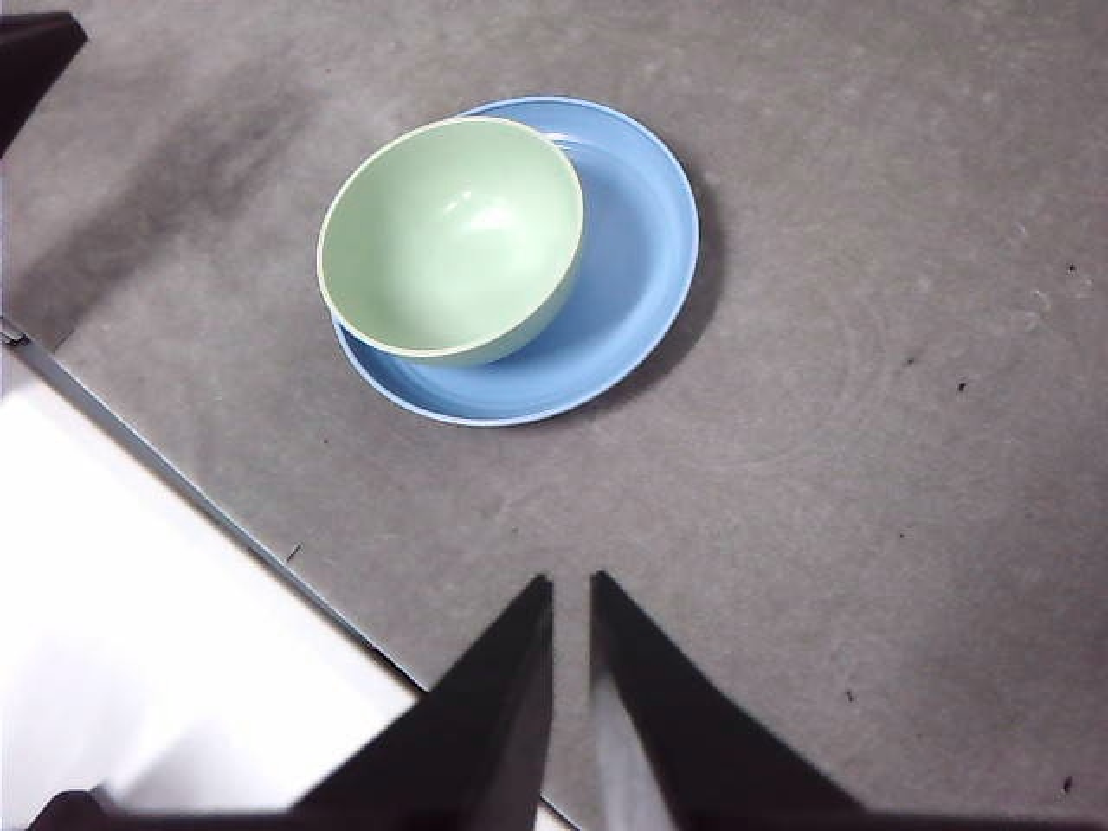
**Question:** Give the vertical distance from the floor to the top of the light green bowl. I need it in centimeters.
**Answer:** Its top is 5.7 cm up.

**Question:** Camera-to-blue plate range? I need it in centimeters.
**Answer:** Somewhere near 41.3 cm.

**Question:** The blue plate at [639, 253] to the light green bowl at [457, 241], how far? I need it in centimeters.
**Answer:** They're about 10.3 cm apart.

